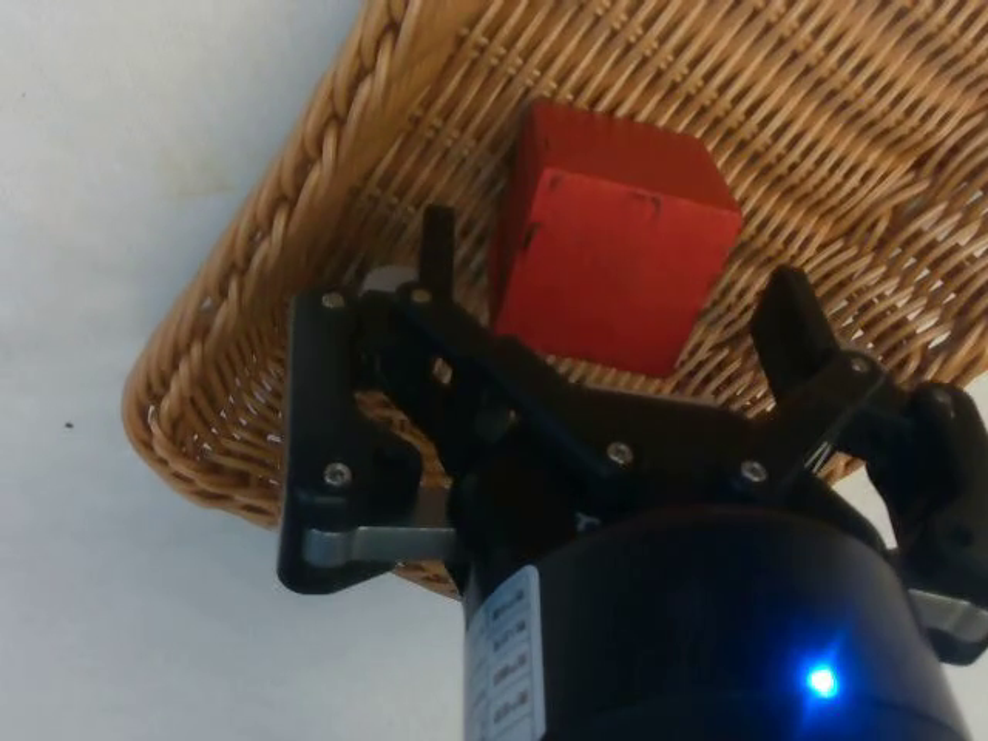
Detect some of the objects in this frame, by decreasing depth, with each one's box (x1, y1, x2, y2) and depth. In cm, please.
- wicker basket: [124, 0, 988, 526]; 26.5 cm
- red wooden block: [489, 102, 743, 377]; 22.0 cm

